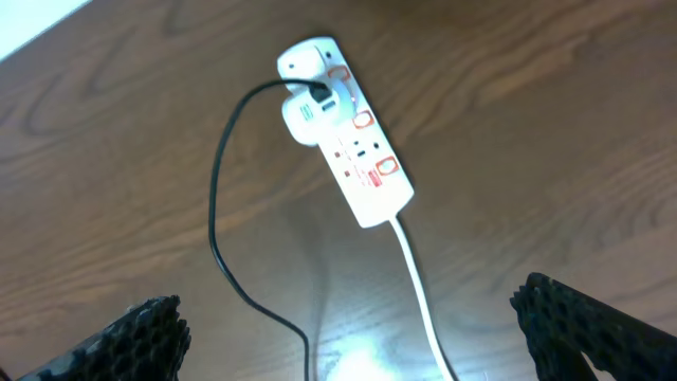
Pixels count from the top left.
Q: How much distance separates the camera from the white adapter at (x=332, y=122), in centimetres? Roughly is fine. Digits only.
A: 32
